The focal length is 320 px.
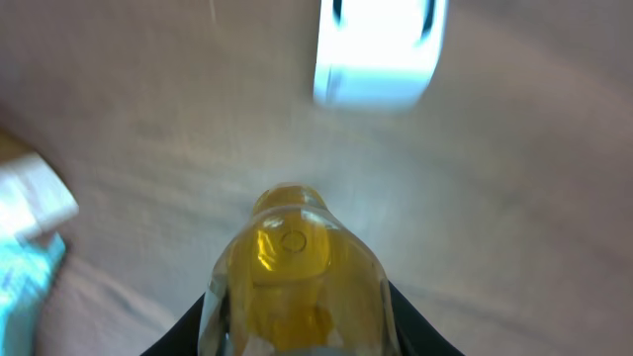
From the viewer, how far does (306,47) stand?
0.287m

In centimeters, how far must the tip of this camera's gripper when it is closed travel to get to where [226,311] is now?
3.0

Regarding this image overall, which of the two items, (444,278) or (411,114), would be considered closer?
(444,278)

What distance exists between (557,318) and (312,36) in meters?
0.319

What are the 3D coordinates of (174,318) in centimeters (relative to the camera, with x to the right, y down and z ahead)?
(-10.6, 10.8, 24.2)

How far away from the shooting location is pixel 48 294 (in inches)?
9.38

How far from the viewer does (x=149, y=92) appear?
27.0 cm

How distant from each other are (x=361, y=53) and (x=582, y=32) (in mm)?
250

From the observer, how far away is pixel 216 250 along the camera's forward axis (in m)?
0.252

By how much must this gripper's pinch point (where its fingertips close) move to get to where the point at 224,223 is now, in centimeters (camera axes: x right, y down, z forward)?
(-7.1, 0.3, 16.1)

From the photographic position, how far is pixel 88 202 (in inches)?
9.89

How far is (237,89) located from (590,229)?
12.98 inches

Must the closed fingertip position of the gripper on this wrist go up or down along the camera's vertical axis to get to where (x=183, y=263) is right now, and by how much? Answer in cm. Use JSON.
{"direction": "down", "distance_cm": 3.3}

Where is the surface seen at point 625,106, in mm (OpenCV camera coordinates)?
(294, -66, 300)

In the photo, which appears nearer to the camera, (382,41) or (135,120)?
(382,41)

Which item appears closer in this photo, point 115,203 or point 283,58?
point 115,203

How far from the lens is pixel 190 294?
0.245m

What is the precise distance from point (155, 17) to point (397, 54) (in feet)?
0.703

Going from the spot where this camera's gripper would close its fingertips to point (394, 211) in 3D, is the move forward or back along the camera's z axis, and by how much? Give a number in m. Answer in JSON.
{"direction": "forward", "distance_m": 0.172}

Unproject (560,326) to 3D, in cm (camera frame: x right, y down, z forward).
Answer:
(20.2, 12.3, 26.0)

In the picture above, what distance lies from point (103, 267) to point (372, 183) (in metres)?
0.222

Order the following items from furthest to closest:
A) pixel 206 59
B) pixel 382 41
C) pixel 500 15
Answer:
pixel 500 15 → pixel 206 59 → pixel 382 41

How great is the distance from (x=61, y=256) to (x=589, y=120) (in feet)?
1.521

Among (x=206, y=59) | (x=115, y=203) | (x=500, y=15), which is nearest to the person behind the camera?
(x=115, y=203)

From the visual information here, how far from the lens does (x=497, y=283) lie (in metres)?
0.263

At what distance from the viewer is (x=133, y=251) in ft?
0.812

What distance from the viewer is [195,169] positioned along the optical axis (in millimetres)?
262
